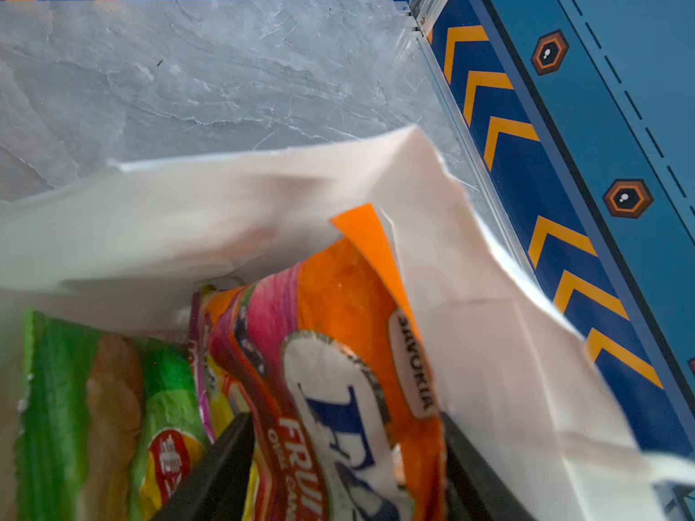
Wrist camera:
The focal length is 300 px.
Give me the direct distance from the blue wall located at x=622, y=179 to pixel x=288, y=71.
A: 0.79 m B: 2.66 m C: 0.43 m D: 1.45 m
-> C: 0.43 m
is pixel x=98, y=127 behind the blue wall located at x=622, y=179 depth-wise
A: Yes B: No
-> B: No
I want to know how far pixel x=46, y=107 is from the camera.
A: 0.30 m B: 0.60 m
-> A: 0.30 m
